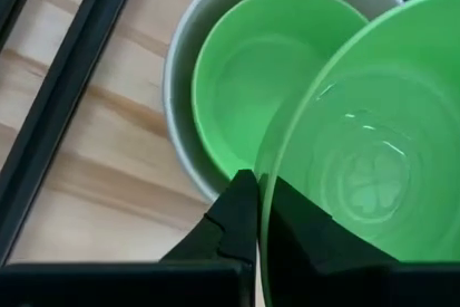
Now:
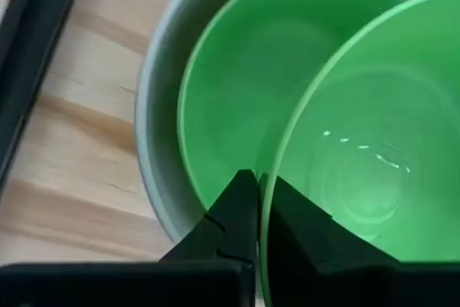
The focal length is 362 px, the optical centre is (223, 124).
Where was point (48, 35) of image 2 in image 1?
[100, 39]
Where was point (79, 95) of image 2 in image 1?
[118, 87]
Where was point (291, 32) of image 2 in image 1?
[279, 42]
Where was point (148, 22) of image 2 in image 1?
[172, 36]
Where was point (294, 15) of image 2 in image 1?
[280, 27]
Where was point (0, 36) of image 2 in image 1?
[68, 38]
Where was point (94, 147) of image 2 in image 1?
[127, 128]
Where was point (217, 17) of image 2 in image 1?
[222, 23]
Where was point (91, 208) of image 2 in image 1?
[122, 175]
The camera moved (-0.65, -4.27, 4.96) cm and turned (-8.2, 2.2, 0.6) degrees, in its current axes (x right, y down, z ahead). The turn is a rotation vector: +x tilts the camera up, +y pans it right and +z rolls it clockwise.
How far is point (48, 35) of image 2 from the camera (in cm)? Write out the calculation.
In image 1: (100, 39)
Lens distortion: small
With the camera's turn undone = (100, 39) rotated by (8.2, -2.2, -0.6) degrees = (77, -18)
Shift in y = -18 − 35 = -53 px
Pixels from centre = -18 − 124 = -142 px
Depth = (focal length × move down − pixels from centre × move ahead) ÷ shift = (362 × (-4.27) − (-142) × 4.96) ÷ (-53) = (-1545.74 − (-704.32)) ÷ (-53) = -841.42 ÷ (-53) = 15.9 cm
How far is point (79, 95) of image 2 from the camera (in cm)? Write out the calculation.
In image 1: (118, 87)
Lens distortion: small
With the camera's turn undone = (118, 87) rotated by (8.2, -2.2, -0.6) degrees = (99, 34)
Shift in y = 34 − 95 = -61 px
Pixels from centre = 34 − 124 = -90 px
Depth = (focal length × move down − pixels from centre × move ahead) ÷ shift = (362 × (-4.27) − (-90) × 4.96) ÷ (-61) = (-1545.74 − (-446.4)) ÷ (-61) = -1099.34 ÷ (-61) = 18.0 cm
